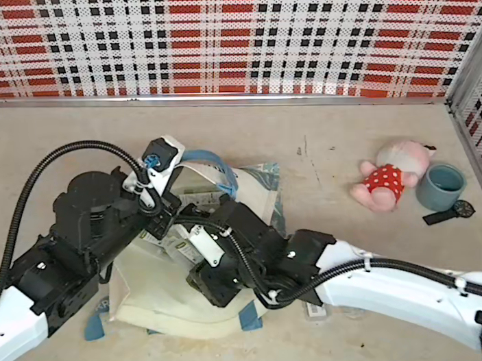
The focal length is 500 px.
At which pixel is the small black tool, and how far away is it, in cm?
(462, 207), 103.2 cm
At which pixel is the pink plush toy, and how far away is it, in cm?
(395, 169), 101.8 cm
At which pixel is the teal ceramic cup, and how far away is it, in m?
(444, 183), 1.033 m
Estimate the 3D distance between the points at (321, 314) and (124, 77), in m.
0.721
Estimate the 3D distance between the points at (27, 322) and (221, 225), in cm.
25.0
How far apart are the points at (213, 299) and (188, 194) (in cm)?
25.5
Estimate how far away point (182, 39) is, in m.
1.164
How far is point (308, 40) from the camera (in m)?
1.166
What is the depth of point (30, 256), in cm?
55.9
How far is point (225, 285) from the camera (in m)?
0.718
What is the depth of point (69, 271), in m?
0.556
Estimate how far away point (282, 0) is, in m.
1.080
